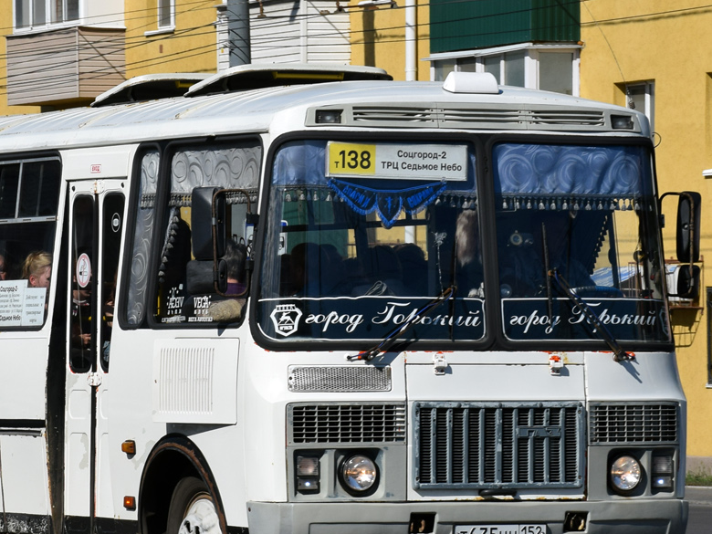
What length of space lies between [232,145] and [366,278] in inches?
42.1

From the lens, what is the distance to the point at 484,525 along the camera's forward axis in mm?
12411

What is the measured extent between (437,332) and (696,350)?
2399cm

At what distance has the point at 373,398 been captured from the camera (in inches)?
485

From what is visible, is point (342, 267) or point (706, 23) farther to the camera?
point (706, 23)

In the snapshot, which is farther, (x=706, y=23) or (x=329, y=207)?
(x=706, y=23)

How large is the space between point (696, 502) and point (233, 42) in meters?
7.21

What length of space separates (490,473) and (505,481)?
83 mm

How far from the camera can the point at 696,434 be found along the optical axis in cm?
3581

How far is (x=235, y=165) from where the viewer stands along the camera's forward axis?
1287 centimetres

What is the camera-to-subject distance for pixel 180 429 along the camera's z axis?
42.4ft

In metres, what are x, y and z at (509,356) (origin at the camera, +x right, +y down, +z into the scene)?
(0.78, 0.45, 12.61)

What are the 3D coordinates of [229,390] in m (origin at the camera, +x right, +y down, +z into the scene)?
(-0.63, 0.62, 12.49)

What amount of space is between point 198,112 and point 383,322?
1.79 meters

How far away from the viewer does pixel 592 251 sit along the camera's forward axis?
1299cm

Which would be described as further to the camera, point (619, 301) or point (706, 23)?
point (706, 23)

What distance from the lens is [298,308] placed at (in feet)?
40.5

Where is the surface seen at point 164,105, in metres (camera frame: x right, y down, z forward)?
(-1.08, -0.92, 14.09)

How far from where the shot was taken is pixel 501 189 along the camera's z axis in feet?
42.1

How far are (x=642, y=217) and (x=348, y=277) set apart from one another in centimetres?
175

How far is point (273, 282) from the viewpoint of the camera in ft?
40.7
